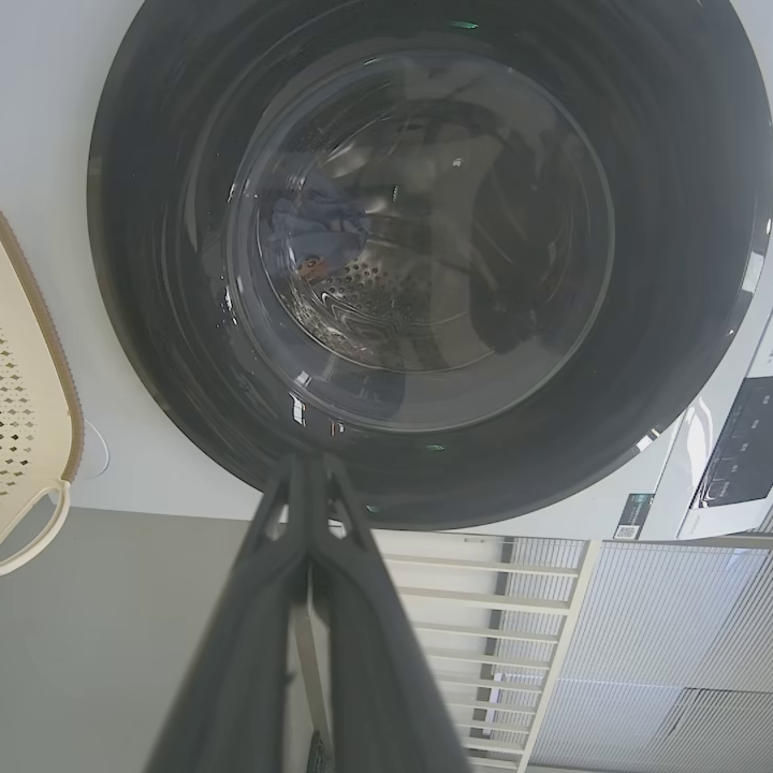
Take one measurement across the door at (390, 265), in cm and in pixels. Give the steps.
Actual size ≈ 44.2 cm
Endpoints: (96, 265), (743, 265)
Apparent size = 743 - 96 = 647 px
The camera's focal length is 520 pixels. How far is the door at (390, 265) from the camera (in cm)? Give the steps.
Distance from the camera = focal length · actual size / apparent size = 520 · 44.2 / 647 = 35.5 cm
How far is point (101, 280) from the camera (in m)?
0.401
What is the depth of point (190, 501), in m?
0.582
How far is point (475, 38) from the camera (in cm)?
31.9
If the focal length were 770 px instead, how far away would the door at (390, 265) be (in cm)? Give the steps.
Distance from the camera = focal length · actual size / apparent size = 770 · 44.2 / 647 = 52.6 cm
